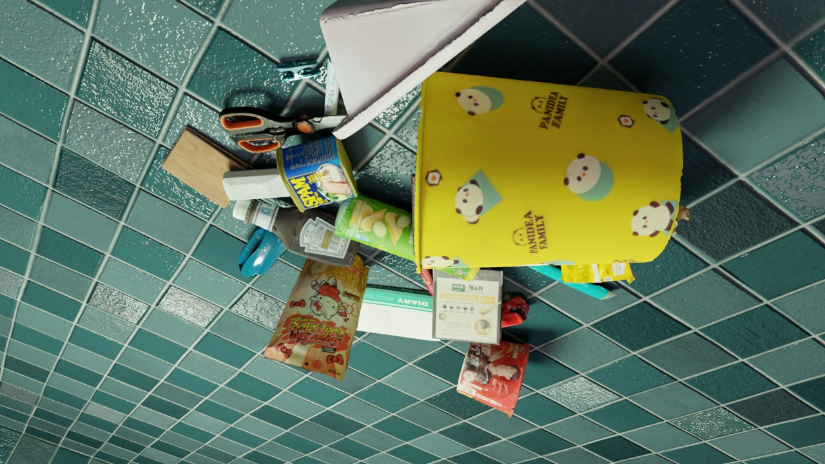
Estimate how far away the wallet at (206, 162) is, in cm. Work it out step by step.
Opposite edges: (165, 157), (231, 200)
Physical size: about 11.8 cm
Size in pixels = sqrt((231 - 165)^2 + (200 - 157)^2) = 79 px
Focal length: about 590 px
Depth = focal length * physical size / size in pixels = 590 * 11.8 / 79 = 88.1 cm
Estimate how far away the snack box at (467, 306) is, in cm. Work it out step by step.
Opposite edges: (481, 269), (481, 343)
Physical size: about 12.1 cm
Size in pixels = 343 - 269 = 74 px
Depth = focal length * physical size / size in pixels = 590 * 12.1 / 74 = 96.5 cm
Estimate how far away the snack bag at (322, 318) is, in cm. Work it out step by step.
Opposite edges: (356, 255), (319, 373)
Physical size: about 19.9 cm
Size in pixels = sqrt((356 - 319)^2 + (373 - 255)^2) = 124 px
Depth = focal length * physical size / size in pixels = 590 * 19.9 / 124 = 94.7 cm
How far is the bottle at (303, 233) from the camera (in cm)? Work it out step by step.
Opposite edges: (233, 207), (357, 249)
Physical size: about 20.1 cm
Size in pixels = sqrt((357 - 233)^2 + (249 - 207)^2) = 131 px
Depth = focal length * physical size / size in pixels = 590 * 20.1 / 131 = 90.5 cm
